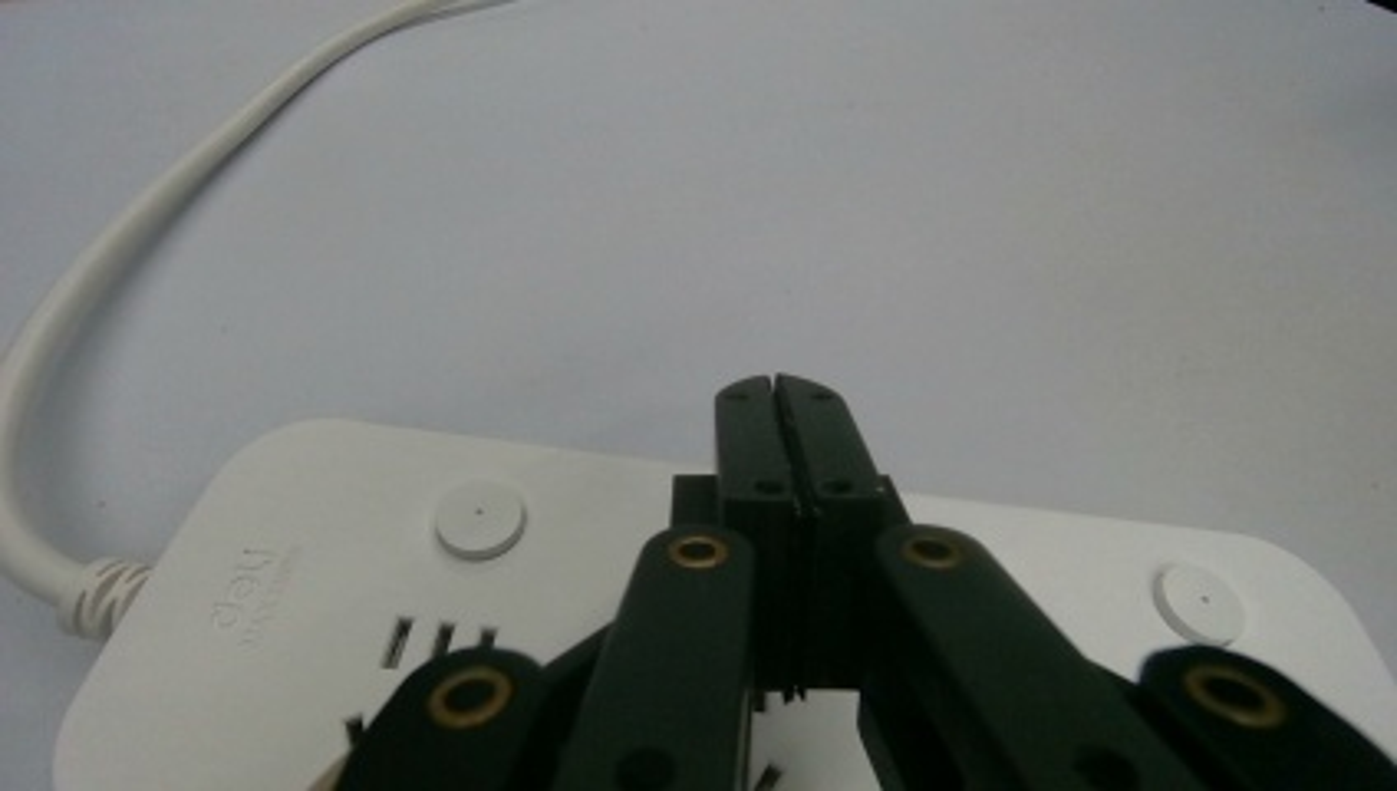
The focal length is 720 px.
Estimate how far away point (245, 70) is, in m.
0.260
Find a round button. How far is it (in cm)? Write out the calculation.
Location: (482, 505)
Edges: (436, 520), (522, 520)
Span in the image = 522 - 436 = 86 px
Physical span ≈ 1.4 cm
Distance from the camera = focal length * physical span / span in the image = 720 * 1.4 / 86 = 11.7 cm
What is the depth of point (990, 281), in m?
0.230
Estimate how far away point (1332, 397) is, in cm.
21.2
